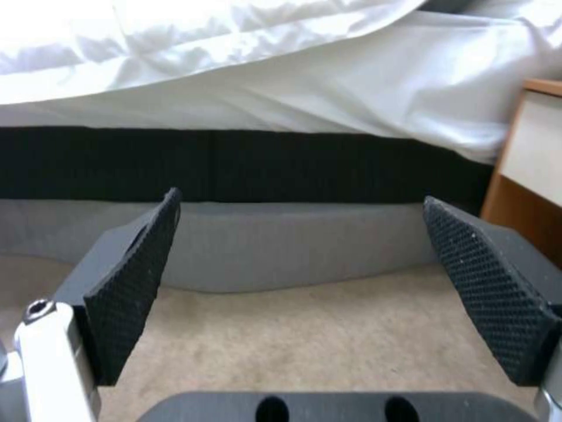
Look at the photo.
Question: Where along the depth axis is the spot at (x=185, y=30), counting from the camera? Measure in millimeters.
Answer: About 452 mm.

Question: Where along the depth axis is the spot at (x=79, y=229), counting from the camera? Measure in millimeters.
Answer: About 659 mm.

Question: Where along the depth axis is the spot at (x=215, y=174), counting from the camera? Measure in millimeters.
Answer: About 612 mm.

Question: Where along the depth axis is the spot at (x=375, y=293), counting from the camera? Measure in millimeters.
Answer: About 740 mm.

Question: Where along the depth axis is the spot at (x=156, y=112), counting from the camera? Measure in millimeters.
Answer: About 527 mm.

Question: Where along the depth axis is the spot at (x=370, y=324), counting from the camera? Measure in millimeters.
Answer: About 659 mm.

